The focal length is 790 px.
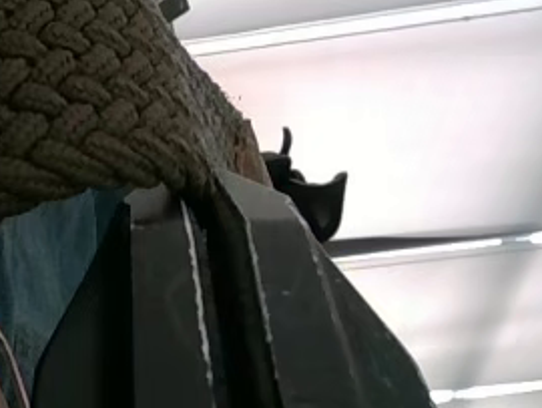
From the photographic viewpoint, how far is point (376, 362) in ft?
0.23

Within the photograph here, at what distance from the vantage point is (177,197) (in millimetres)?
86

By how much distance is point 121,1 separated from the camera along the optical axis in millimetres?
93

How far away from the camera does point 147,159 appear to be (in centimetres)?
8.2

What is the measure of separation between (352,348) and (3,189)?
0.04 metres

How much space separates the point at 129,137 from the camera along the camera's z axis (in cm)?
8.2

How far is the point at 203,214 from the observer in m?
0.09

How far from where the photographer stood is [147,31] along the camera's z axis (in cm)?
9.3

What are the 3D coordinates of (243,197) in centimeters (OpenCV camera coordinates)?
(-0.3, -0.1, 8.5)

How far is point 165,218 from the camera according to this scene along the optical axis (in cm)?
8.3

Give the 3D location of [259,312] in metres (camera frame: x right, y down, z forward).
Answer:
(-0.001, 0.009, 0.069)

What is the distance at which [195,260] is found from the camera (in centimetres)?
7.7

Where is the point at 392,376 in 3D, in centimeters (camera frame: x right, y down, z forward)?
(1.0, 1.4, 6.8)
